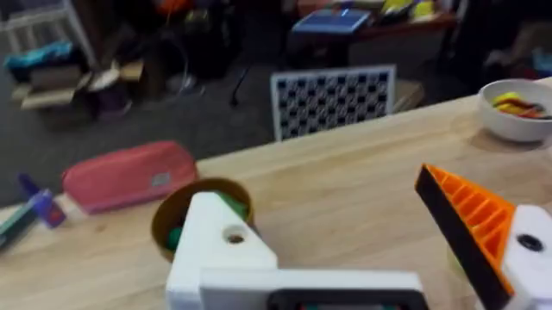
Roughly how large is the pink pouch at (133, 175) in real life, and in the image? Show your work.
True size: about 24.2 cm
Opposite edges: (66, 191), (194, 161)
Size in pixels = sqrt((194 - 66)^2 + (191 - 161)^2) = 131 px
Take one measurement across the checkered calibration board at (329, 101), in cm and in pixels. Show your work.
True size: about 62.2 cm
Opposite edges: (273, 107), (392, 96)
Size in pixels = sqrt((392 - 273)^2 + (107 - 96)^2) = 120 px
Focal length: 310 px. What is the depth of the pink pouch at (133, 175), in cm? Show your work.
Depth = focal length * true size / size in pixels = 310 * 24.2 / 131 = 57.3 cm
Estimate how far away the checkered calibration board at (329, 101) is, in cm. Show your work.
Depth = focal length * true size / size in pixels = 310 * 62.2 / 120 = 160.7 cm
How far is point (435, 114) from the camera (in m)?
0.70
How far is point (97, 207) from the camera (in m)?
0.60
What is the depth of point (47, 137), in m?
2.82
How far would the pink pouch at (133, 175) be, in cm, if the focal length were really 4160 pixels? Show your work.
Depth = focal length * true size / size in pixels = 4160 * 24.2 / 131 = 768.5 cm
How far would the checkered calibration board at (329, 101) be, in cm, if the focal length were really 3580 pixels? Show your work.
Depth = focal length * true size / size in pixels = 3580 * 62.2 / 120 = 1855.6 cm
